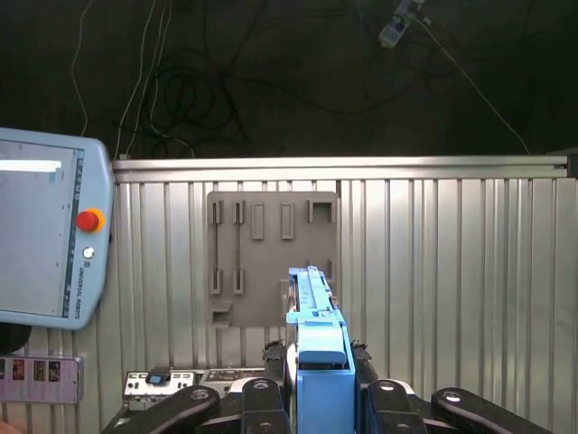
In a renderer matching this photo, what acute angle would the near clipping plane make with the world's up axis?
88°
